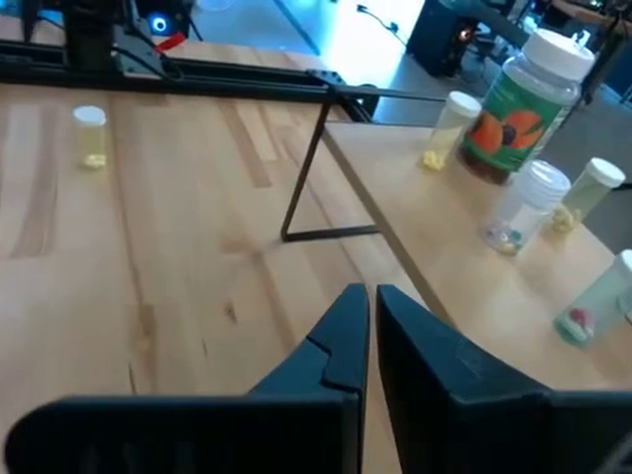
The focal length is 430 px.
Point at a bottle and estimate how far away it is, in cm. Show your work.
Position in the image: (533, 92)
Opposite edges: (491, 86), (558, 128)
Span in pixels = √((558 − 491)² + (128 − 86)²) = 79 px
Physical span ≈ 6.2 cm
Distance = focal length × physical span ÷ span in pixels = 430 × 6.2 ÷ 79 = 33.7 cm
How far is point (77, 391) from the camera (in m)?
0.290
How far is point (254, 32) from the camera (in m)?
2.978
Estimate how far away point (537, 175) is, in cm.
27.0
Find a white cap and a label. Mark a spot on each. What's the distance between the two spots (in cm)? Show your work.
White cap: at (551, 50), depth ≈ 30.6 cm
Label: at (519, 120), depth ≈ 33.2 cm
Gap across the image ≈ 4.6 cm
Depth gap = 33.2 − 30.6 = 2.6 cm
Total distance = √(gap across the image² + depth gap²) = √(4.6² + 2.6²) = 5.3 cm
